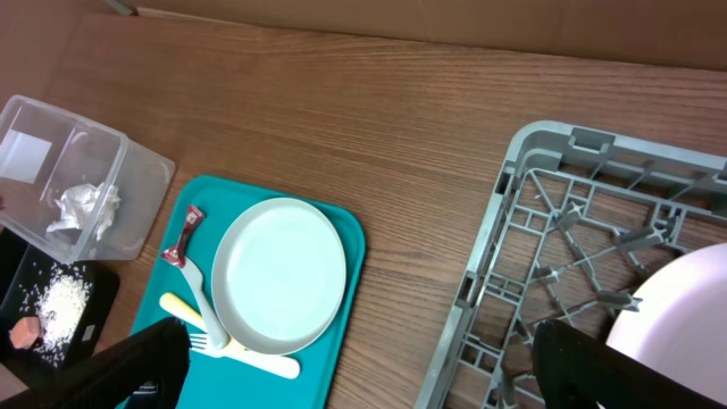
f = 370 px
- 3D dist the spot at pixel (x=61, y=169) to the spot at pixel (x=284, y=330) (centimeters): 55.1
- the spot at pixel (x=108, y=326) depth (from camera) (centimeters): 54.6
- point-to-point distance the spot at pixel (x=453, y=134)–the spot at pixel (x=108, y=326) (centimeters): 56.5
- the spot at pixel (x=217, y=119) distance from the spot at pixel (x=399, y=51) (centimeters): 29.0
- depth order the spot at pixel (x=217, y=119) vs the spot at pixel (x=61, y=169) - farther: spot at pixel (x=61, y=169)
- the spot at pixel (x=453, y=134) depth (from camera) (centimeters): 42.4
